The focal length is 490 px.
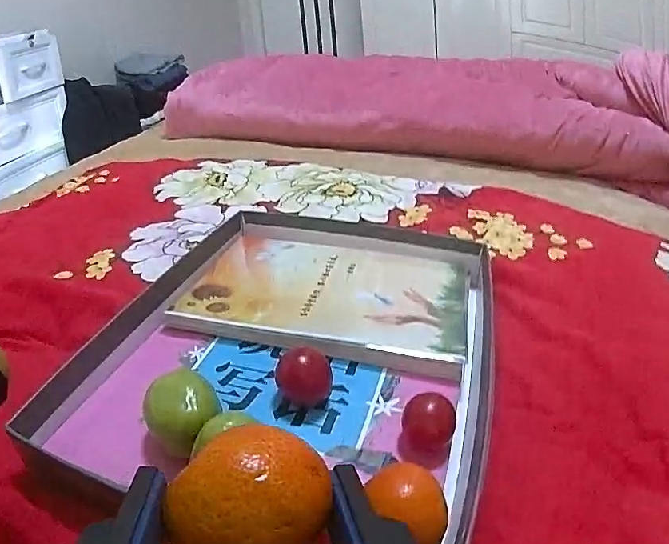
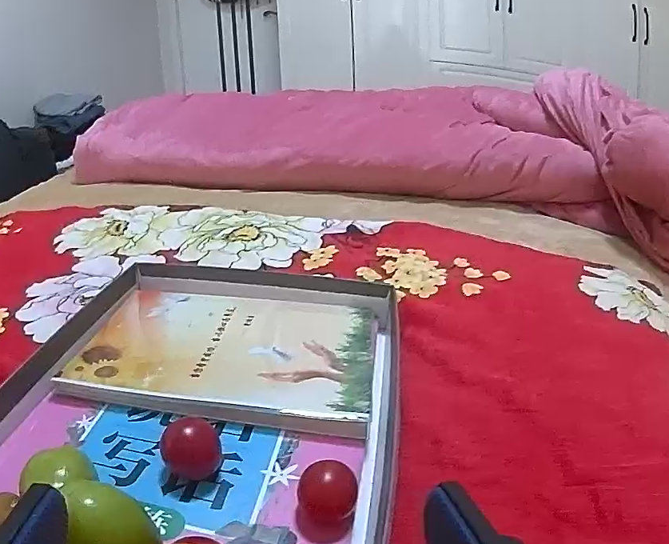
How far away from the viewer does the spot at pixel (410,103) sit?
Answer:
About 113.5 centimeters.
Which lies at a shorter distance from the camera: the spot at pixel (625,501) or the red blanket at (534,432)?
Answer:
The closer one is the spot at pixel (625,501).
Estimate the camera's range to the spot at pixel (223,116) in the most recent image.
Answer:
It's about 84.0 centimeters away.
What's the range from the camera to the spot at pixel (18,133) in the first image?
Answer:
Its depth is about 127.0 centimeters.
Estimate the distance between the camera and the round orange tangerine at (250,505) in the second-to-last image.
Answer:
It's roughly 9.0 centimeters from the lens.
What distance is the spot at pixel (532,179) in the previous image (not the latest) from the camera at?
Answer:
Roughly 67.3 centimeters.
